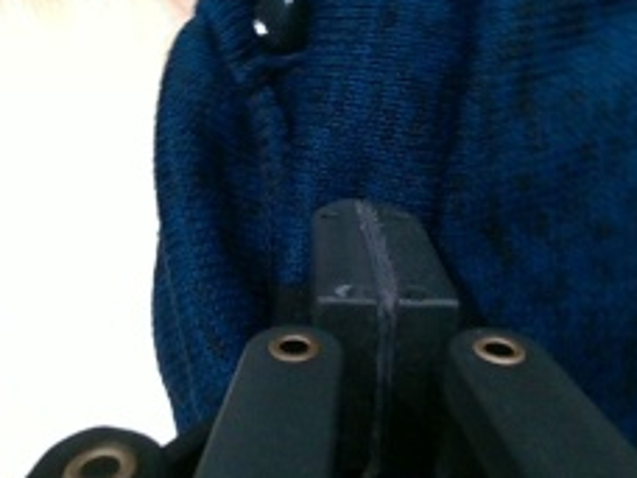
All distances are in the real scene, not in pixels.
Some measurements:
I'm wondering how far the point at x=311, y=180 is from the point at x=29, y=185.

about 76 mm

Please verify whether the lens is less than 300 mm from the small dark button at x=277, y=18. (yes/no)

yes

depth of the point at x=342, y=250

about 90 mm

